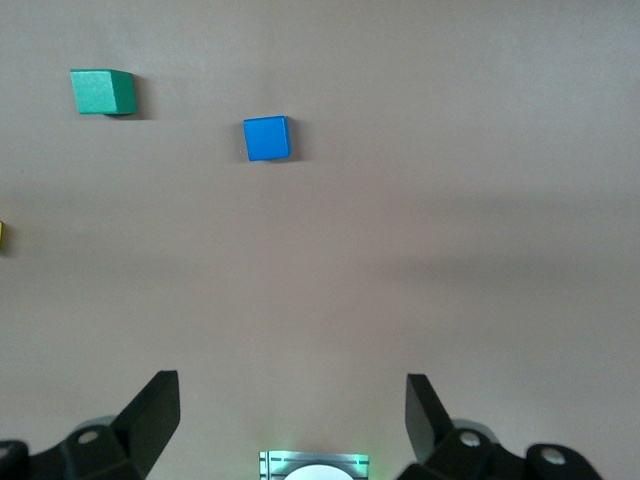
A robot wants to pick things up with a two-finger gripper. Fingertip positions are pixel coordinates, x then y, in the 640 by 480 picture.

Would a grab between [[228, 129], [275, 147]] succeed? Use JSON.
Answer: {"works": false, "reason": "finger_hits_object"}

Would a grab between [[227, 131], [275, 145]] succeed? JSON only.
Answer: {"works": false, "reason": "finger_hits_object"}

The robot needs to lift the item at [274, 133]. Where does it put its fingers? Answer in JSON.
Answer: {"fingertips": [[242, 141], [298, 134]]}

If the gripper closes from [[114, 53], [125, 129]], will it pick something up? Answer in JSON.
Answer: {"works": true}

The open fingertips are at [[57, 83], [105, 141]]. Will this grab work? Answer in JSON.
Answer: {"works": false, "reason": "slips"}

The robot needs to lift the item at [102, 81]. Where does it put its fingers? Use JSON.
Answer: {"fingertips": [[84, 60], [131, 122]]}

